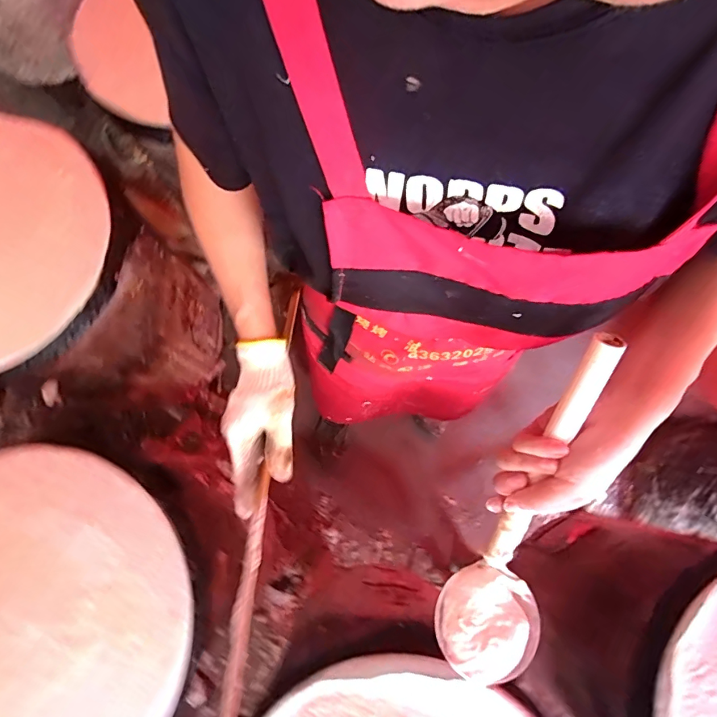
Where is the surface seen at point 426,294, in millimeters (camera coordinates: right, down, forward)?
(51, -49, 339)

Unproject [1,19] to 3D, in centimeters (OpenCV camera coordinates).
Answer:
(-73.3, -69.5, 92.5)

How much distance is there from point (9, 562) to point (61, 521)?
0.213 feet

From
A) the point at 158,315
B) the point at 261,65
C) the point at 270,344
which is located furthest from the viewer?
the point at 158,315

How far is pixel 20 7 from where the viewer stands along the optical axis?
91.9cm

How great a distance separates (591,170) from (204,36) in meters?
0.208

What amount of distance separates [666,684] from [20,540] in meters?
0.721

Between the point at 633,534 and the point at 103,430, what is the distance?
1499mm

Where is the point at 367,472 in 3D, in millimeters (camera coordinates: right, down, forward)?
(29, 356, 1409)

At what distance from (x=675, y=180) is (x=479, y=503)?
1.280 m

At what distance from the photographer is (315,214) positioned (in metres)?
0.308

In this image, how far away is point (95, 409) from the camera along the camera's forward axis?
1498 millimetres

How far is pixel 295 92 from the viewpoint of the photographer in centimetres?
23.7

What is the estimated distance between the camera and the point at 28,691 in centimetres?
46.6

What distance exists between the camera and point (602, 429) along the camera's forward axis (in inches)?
12.14

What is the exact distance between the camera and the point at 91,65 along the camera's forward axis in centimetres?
68.3

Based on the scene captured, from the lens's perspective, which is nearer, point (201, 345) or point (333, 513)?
point (201, 345)

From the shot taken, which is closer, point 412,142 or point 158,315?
point 412,142

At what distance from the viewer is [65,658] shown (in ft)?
1.553

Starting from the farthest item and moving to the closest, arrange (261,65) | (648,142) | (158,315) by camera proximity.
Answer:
(158,315)
(261,65)
(648,142)

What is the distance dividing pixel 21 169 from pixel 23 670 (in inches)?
24.95

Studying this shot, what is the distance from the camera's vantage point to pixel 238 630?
0.391 meters

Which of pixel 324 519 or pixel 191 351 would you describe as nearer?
pixel 191 351
